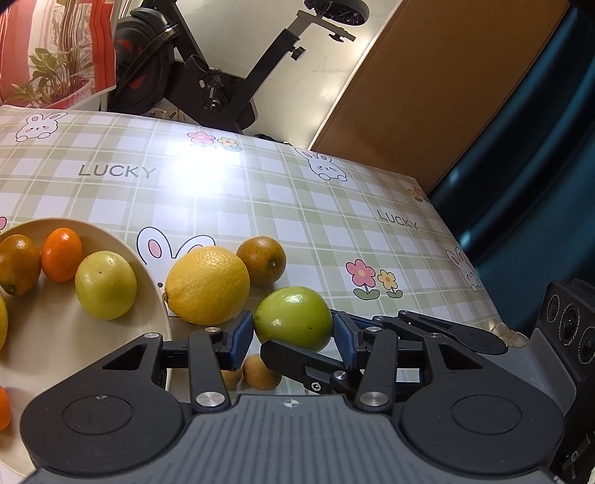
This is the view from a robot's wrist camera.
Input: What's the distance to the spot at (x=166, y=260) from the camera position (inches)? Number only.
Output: 8.7
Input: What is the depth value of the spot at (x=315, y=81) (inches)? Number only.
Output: 39.6
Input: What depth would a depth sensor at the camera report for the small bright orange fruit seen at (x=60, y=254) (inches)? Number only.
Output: 5.7
